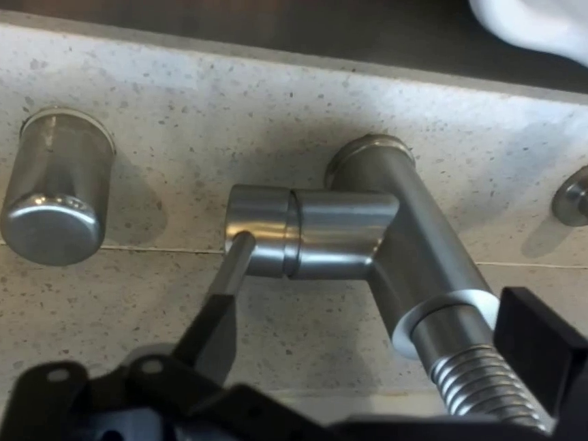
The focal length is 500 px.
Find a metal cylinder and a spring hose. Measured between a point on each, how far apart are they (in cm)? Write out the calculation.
Metal cylinder: at (55, 191), depth ≈ 20.7 cm
Spring hose: at (482, 382), depth ≈ 17.9 cm
Offset across the image ≈ 18.0 cm
Depth offset = 20.7 − 17.9 = 2.8 cm
Total distance = √(offset across the image² + depth offset²) = √(18.0² + 2.8²) = 18.2 cm
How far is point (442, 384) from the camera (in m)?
0.192
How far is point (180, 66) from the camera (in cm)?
23.7
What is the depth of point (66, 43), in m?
0.224
